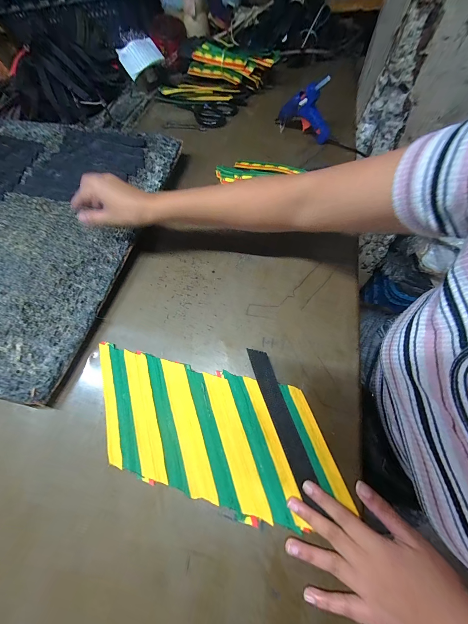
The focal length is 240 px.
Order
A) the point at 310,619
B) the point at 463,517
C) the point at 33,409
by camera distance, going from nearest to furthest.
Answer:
the point at 463,517
the point at 310,619
the point at 33,409

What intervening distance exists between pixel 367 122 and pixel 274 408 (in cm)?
63.7

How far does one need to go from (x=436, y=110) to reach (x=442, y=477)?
580 mm

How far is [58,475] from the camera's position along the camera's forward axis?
29.6 centimetres

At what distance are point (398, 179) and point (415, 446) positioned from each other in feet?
0.804

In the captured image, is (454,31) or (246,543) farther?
(454,31)

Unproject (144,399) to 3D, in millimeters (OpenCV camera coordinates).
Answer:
(-124, 122, 328)

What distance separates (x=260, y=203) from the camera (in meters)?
0.307

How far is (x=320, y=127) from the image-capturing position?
518mm

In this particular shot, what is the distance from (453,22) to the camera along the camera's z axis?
0.337 meters

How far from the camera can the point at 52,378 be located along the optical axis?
0.328 meters

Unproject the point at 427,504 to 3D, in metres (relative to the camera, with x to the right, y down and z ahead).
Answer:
(0.175, 0.174, 0.217)

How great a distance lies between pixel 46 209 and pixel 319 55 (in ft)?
2.788

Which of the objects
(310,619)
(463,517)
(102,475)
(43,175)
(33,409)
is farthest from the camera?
(43,175)

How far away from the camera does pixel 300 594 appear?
237 mm

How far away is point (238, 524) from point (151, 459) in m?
0.124

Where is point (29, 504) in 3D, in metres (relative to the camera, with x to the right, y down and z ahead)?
(-0.249, 0.233, 0.285)

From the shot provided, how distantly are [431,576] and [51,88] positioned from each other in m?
1.156

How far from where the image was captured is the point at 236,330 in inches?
14.31

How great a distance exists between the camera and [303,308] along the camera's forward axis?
0.369 m

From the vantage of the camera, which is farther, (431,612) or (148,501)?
(148,501)

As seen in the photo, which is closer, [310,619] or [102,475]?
[310,619]

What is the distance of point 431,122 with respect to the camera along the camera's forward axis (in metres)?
0.445
